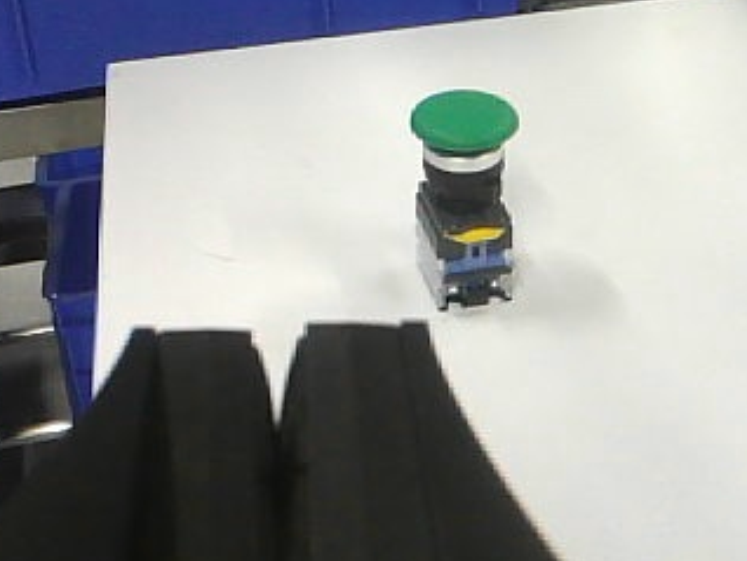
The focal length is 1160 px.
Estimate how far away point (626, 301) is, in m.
0.410
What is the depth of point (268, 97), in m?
0.582
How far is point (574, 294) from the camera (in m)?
0.416
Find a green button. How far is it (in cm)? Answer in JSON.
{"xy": [452, 120], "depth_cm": 41.0}
